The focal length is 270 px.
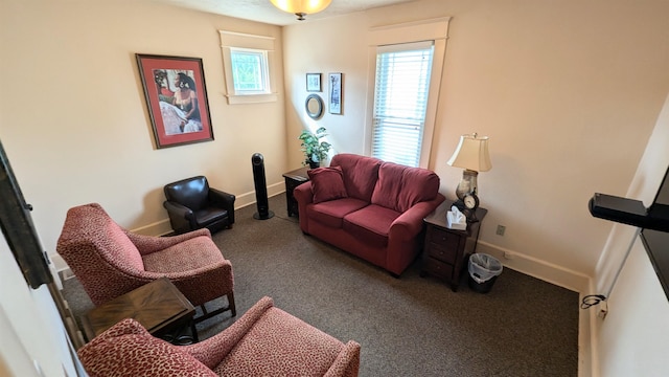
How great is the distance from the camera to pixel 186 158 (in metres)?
3.35

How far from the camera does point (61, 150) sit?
2461mm

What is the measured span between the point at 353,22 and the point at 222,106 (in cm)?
194

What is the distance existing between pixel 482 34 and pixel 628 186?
65.6 inches

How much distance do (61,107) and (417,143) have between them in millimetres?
3423

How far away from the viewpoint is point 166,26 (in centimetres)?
285

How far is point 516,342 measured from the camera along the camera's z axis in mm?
1935

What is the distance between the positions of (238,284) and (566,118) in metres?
3.11

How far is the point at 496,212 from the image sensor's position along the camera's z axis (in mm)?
2682

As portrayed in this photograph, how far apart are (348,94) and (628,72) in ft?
8.21

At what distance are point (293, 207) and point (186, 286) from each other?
194cm

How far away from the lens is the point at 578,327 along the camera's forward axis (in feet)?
6.70

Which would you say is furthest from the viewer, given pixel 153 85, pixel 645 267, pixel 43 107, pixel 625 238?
pixel 153 85

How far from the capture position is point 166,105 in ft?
9.89

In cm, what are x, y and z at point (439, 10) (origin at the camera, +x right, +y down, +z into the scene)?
(100, -168, 257)

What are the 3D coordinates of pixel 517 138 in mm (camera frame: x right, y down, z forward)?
(1638, -443, 2420)

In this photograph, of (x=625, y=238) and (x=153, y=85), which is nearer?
(x=625, y=238)

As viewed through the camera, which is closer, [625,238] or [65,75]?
[625,238]

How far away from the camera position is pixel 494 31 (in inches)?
91.7

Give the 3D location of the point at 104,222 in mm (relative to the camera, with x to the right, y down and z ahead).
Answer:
(-1479, 218, 1739)

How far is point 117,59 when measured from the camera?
8.57 feet

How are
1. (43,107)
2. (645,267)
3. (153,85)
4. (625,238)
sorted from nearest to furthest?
(645,267) → (625,238) → (43,107) → (153,85)

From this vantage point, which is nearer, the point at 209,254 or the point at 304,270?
the point at 209,254
